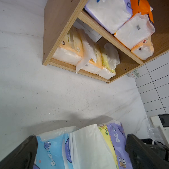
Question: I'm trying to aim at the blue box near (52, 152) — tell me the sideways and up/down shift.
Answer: Shift it 4.8 cm to the left and 9.6 cm down.

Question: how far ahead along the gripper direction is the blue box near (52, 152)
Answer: That'd be 4.2 cm.

